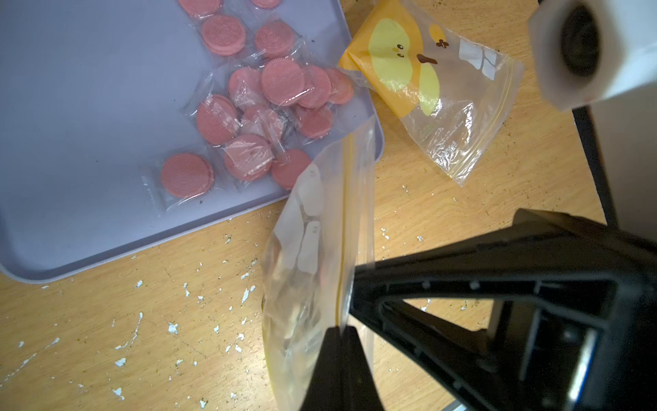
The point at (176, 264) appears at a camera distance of 23.6 centimeters.
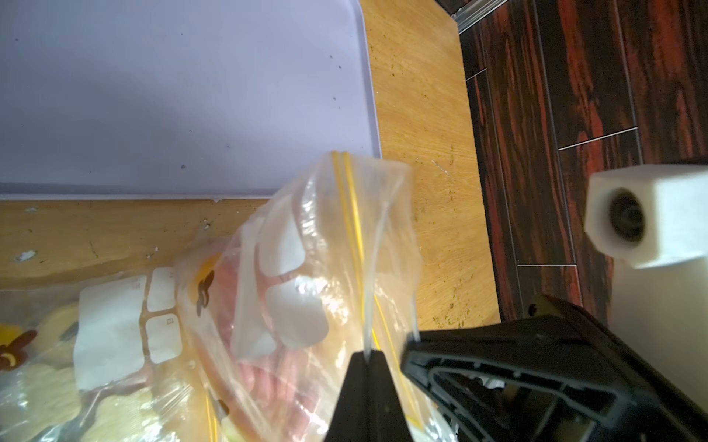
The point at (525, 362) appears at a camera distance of 10.2 centimeters.
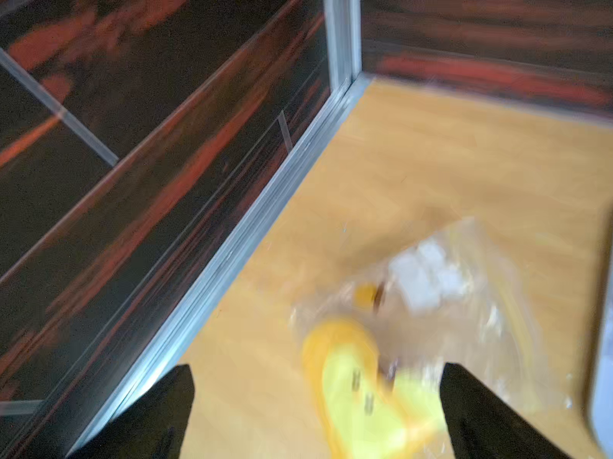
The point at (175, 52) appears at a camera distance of 28.2 centimeters.
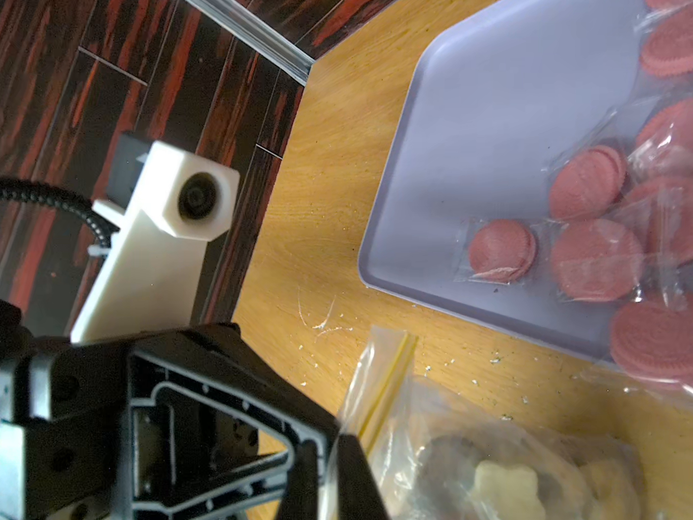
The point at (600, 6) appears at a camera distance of 26.2 centimeters.
